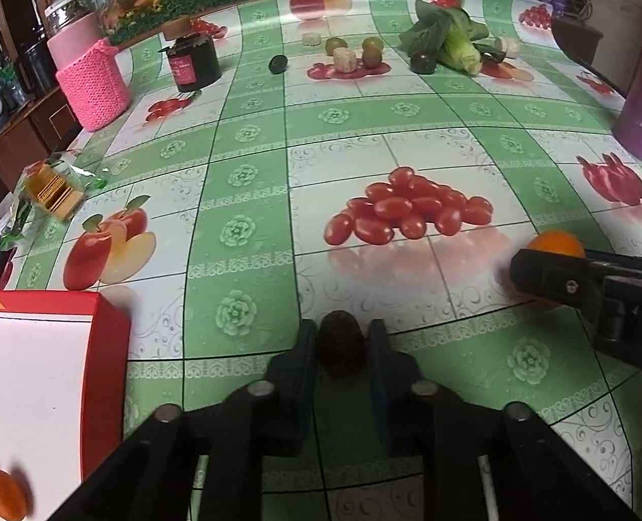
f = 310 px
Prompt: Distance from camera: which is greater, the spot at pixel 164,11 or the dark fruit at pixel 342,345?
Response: spot at pixel 164,11

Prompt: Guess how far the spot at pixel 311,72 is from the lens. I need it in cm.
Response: 28.1

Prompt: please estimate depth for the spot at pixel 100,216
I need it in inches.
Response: 7.6

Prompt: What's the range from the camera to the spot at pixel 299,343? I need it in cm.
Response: 10.4

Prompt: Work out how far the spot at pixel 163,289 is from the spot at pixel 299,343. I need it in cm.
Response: 9.0

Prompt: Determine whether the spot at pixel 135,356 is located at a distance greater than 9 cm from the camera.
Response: Yes

